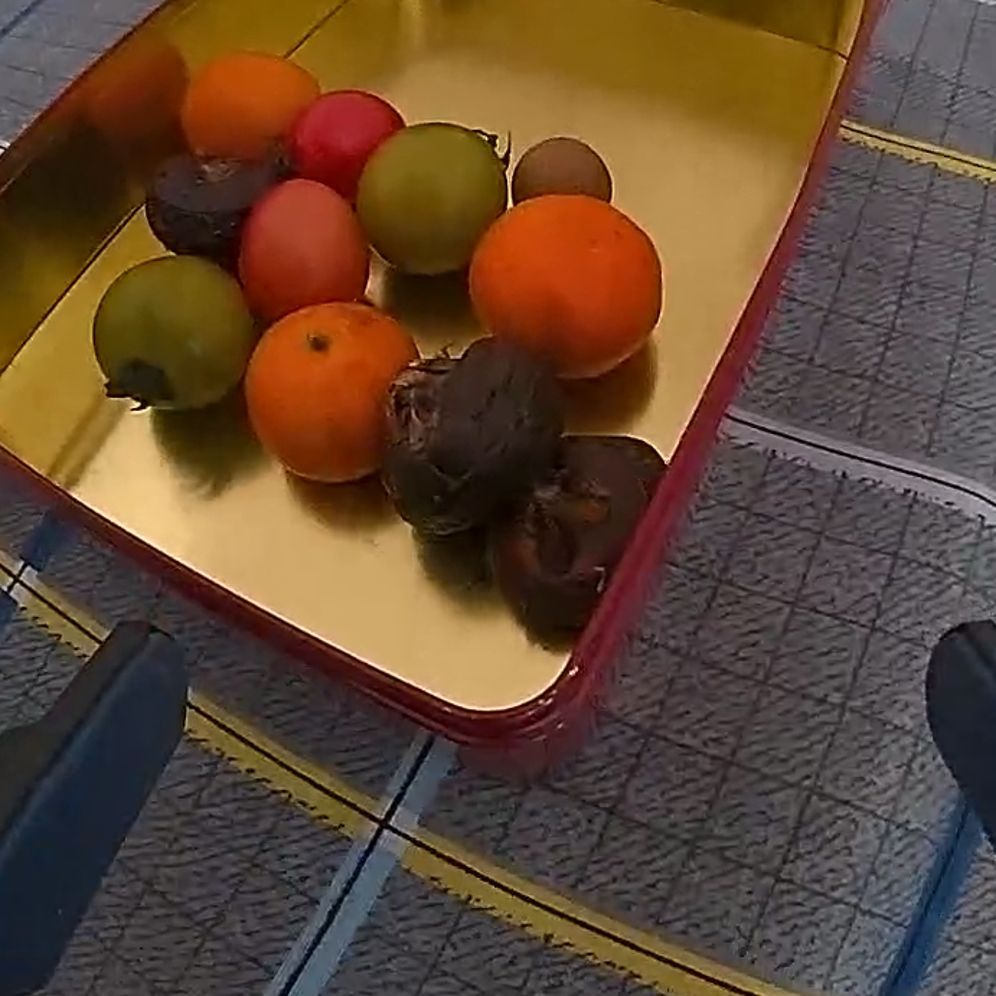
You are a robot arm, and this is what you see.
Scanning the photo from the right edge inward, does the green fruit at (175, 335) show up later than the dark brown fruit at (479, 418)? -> yes
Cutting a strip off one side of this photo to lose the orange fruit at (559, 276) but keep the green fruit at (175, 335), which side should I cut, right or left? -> right
